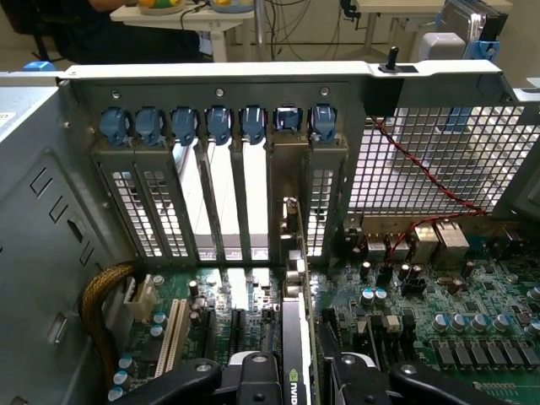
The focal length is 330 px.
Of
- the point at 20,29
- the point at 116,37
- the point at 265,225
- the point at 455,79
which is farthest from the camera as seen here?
the point at 20,29

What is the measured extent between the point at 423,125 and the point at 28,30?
3818 mm

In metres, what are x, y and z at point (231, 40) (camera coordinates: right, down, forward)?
(-0.343, -1.509, 2.992)

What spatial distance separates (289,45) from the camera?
3097 mm

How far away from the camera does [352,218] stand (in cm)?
25.5

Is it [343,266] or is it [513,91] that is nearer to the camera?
[513,91]

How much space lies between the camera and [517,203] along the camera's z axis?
24.0cm

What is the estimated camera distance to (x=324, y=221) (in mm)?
229

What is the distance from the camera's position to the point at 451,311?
233 mm

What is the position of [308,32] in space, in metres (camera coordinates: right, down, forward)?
(0.353, -1.577, 2.988)

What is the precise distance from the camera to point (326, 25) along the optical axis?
9.635 feet

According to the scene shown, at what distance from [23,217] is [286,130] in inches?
5.33

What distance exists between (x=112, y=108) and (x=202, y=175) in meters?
0.063

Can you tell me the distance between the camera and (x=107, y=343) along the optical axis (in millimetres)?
198

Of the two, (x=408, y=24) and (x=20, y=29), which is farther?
(x=20, y=29)

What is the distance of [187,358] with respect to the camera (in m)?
0.212

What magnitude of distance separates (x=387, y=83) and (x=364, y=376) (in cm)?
13.8

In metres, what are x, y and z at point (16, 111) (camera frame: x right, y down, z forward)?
(-0.114, -0.043, 0.148)

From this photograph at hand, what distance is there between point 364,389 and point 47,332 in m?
0.150

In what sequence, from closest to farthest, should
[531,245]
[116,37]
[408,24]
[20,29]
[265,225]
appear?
1. [265,225]
2. [531,245]
3. [408,24]
4. [116,37]
5. [20,29]

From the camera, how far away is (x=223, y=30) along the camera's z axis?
4.466 ft

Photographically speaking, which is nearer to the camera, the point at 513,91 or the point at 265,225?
the point at 513,91

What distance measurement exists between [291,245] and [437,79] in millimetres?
128
